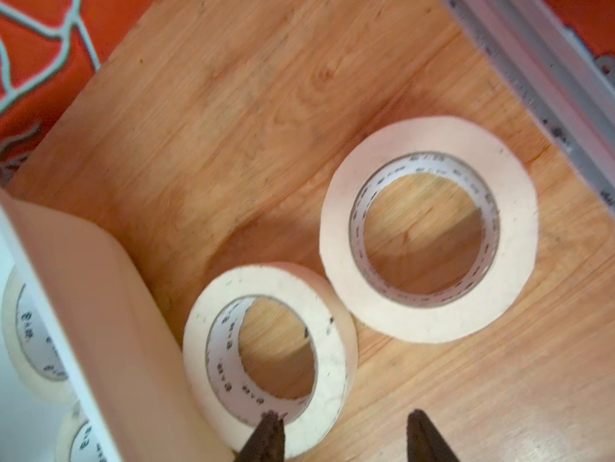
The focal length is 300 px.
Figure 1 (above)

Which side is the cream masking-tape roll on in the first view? Right.
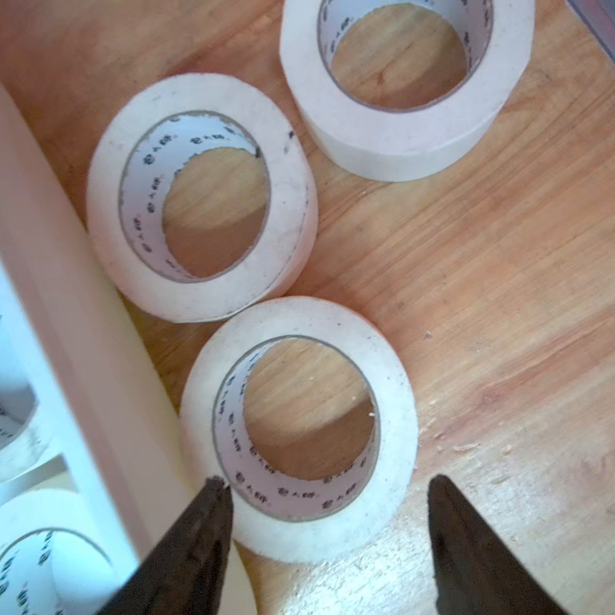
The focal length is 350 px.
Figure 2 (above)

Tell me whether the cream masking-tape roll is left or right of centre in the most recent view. Left.
